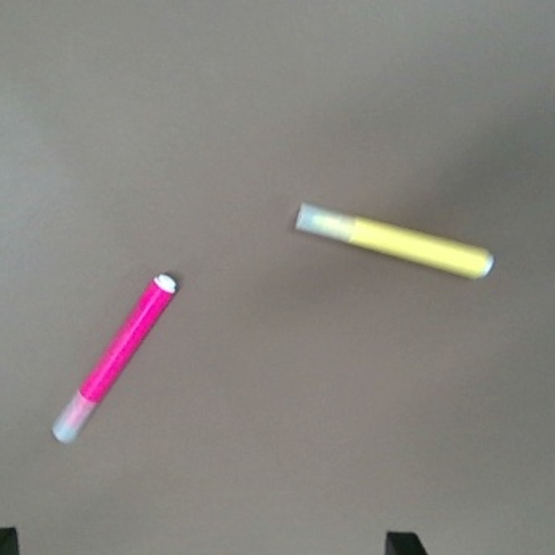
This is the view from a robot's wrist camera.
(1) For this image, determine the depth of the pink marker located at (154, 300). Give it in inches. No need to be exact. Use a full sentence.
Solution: The pink marker located at (154, 300) is at a depth of 16 inches.
